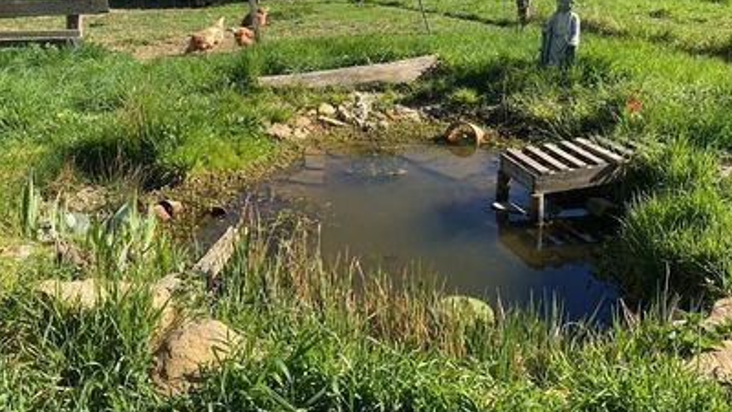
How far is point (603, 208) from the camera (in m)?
6.711
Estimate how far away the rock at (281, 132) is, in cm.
876.6
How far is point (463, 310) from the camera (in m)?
4.230
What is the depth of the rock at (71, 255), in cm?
457.4
